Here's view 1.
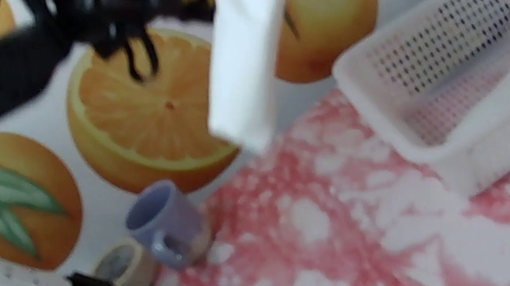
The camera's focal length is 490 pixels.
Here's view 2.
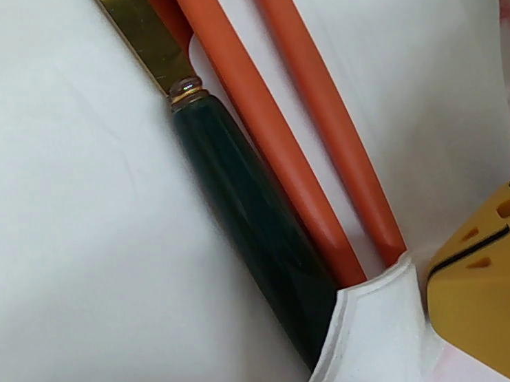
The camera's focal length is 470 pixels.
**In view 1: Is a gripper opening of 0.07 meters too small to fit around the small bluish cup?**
Yes

